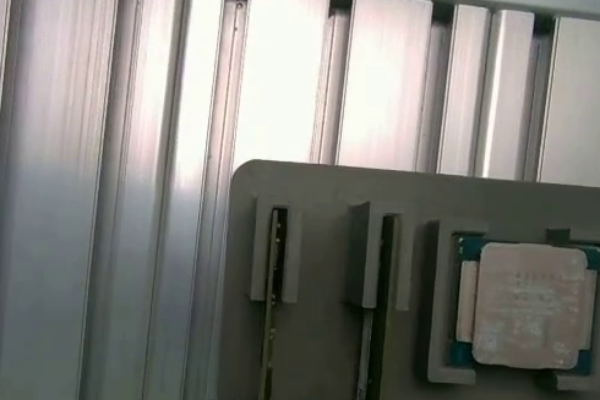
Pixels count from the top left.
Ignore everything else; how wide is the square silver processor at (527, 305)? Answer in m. 0.041
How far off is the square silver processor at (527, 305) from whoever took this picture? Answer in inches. 6.5
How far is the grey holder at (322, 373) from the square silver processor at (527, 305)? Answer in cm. 7.4
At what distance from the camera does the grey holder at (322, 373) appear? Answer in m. 0.175
